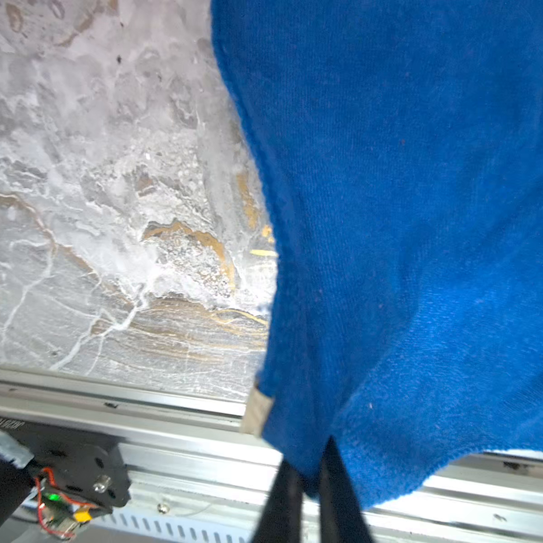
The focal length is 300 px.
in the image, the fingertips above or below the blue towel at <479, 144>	Below.
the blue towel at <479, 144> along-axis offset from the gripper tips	5.9 cm.
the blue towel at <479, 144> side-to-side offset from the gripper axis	Right by 6.4 cm.
